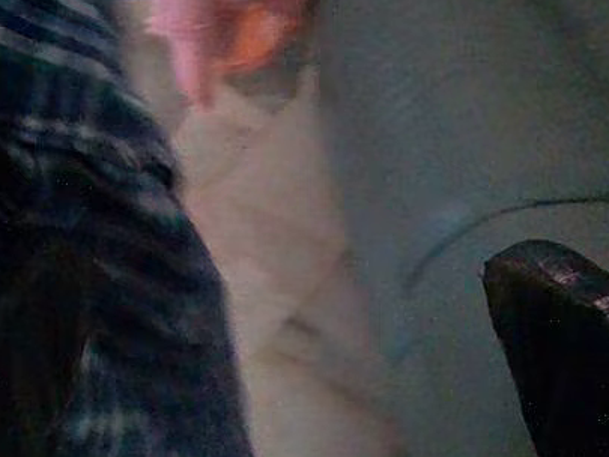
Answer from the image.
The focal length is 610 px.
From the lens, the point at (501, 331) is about 101 mm away.
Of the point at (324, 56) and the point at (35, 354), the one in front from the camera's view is the point at (35, 354).
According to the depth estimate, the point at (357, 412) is 822 mm from the camera.
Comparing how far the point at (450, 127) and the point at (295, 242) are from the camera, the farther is the point at (295, 242).
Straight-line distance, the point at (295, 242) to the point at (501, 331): 819 mm.
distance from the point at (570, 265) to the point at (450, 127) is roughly 467 mm
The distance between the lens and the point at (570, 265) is 86 mm.
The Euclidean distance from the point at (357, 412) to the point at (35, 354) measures 787 mm.
